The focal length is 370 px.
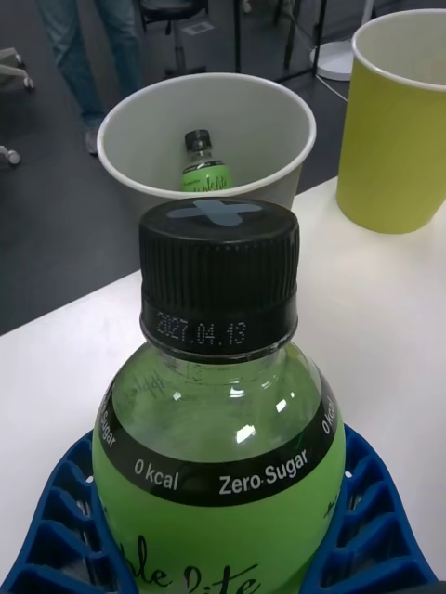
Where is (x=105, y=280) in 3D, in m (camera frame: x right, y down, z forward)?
(-0.478, -0.076, 1.502)

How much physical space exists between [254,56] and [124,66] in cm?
105.1

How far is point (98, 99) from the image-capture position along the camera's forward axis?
6.606 feet

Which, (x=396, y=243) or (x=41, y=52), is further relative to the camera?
(x=41, y=52)

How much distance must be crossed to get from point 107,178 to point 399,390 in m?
1.82

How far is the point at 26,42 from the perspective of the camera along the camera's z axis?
2.95 m

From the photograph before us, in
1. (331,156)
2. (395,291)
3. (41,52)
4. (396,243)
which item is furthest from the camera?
(41,52)

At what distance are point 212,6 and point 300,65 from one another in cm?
132.1

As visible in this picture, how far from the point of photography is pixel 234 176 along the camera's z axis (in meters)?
0.48

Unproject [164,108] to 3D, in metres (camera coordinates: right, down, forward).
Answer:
(-0.065, -0.218, 0.414)

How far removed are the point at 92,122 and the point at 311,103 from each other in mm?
1299

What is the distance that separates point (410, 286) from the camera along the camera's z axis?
19.84 inches

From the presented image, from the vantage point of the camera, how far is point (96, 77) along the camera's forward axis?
8.084 ft

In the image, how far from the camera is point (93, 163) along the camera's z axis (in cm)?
197.2

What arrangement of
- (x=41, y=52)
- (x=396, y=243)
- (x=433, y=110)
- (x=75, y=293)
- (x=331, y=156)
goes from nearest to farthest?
1. (x=433, y=110)
2. (x=396, y=243)
3. (x=75, y=293)
4. (x=331, y=156)
5. (x=41, y=52)

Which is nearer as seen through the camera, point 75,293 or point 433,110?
point 433,110

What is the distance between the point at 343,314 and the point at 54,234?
155.1 centimetres

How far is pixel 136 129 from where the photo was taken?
40.3 centimetres

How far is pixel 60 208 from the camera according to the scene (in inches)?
70.12

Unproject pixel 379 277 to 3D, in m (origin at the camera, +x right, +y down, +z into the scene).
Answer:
(0.224, -0.031, 0.516)

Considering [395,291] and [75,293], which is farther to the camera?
[75,293]

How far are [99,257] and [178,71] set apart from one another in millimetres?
1573

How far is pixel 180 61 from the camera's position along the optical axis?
7.829ft
